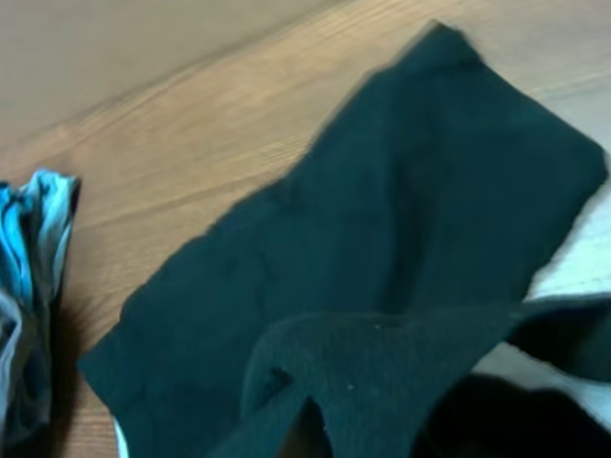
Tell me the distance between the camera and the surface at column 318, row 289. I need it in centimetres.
41.2 cm
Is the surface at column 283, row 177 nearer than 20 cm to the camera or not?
no
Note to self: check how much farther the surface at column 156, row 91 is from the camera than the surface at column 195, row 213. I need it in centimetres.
8.3 cm
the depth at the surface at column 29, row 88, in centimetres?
64.0 cm
